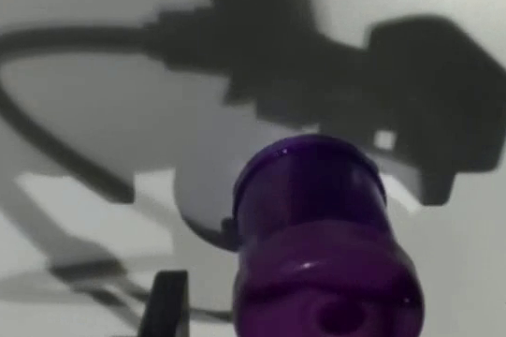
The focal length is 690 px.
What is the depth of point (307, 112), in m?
0.196
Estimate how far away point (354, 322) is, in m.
0.154
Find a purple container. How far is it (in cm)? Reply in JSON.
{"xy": [327, 289], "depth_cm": 14.9}
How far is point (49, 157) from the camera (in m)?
0.204
